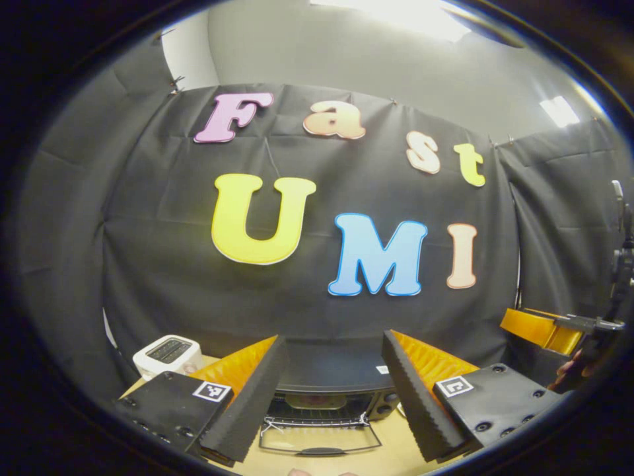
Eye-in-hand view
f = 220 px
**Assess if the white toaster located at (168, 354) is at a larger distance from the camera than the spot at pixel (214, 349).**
No.

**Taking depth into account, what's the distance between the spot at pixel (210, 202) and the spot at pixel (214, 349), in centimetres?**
Roughly 59.0 centimetres.

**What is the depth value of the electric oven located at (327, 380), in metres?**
Roughly 0.359 metres.

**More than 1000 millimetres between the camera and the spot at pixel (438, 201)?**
No.

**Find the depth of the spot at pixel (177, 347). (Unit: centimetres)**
Roughly 41.8 centimetres.

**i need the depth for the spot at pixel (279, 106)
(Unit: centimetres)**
Roughly 73.3 centimetres.

